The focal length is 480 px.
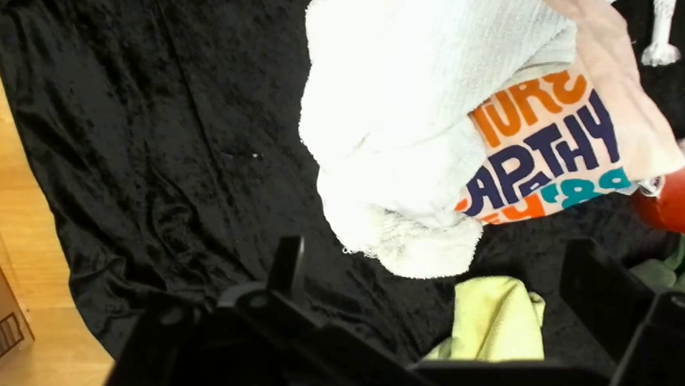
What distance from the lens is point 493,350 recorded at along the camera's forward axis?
1.485ft

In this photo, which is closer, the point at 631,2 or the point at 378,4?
the point at 378,4

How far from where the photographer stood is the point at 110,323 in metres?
0.567

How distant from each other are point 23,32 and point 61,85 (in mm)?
60

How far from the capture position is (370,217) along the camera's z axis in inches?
18.05

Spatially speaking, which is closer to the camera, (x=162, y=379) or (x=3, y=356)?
(x=162, y=379)

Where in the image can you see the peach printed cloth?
[568, 144]

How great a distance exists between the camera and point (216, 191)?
497 millimetres

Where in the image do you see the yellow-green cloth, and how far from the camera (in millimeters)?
[496, 323], 449 millimeters

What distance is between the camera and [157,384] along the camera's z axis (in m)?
0.088

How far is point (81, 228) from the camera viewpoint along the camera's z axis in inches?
20.88

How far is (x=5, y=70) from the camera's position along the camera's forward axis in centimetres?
48.9

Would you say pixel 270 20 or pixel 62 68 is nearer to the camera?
pixel 270 20

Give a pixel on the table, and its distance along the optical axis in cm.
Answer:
(137, 144), 49.4 cm

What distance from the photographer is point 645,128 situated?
344 mm

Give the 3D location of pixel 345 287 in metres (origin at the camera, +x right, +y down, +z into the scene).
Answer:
(0.003, 0.100, 0.514)

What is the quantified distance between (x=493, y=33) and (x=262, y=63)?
21.5 cm

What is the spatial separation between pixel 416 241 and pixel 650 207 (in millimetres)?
190

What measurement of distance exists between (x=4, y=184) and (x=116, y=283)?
16.3cm

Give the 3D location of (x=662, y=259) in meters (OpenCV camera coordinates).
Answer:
(0.300, 0.062, 0.453)
